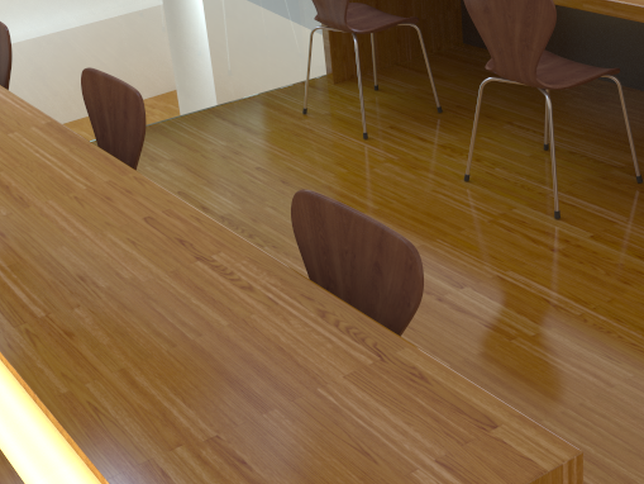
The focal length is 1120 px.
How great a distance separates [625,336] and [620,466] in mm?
512

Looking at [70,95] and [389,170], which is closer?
[389,170]

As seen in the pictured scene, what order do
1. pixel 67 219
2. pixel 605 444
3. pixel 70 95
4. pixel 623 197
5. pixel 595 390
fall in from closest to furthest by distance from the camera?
pixel 67 219 → pixel 605 444 → pixel 595 390 → pixel 623 197 → pixel 70 95

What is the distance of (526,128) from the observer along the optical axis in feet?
13.6

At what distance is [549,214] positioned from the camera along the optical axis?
11.4ft

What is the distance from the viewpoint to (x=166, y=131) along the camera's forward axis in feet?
14.7

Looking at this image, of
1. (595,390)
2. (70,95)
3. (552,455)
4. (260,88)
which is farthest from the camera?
(260,88)

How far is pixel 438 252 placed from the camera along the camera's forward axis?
10.9 ft

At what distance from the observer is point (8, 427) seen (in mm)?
1703

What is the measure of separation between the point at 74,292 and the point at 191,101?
268 cm

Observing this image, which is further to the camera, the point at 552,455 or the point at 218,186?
the point at 218,186

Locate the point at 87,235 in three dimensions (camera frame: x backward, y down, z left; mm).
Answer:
(-2242, -14, 472)

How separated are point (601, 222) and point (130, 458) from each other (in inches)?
85.4

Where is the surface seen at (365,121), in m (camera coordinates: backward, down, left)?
(-4.17, -0.45, -0.16)

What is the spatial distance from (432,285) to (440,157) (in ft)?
2.99

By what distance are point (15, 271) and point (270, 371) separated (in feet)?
2.14

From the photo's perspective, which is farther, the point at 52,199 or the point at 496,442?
the point at 52,199

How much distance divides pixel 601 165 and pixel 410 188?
636 mm

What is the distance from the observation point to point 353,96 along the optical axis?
463cm

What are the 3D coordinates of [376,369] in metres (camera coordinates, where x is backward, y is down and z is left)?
(-1.72, 0.19, -0.08)

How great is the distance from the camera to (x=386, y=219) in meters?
3.56

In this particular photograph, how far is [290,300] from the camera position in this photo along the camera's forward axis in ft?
6.32

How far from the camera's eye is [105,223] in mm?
2283
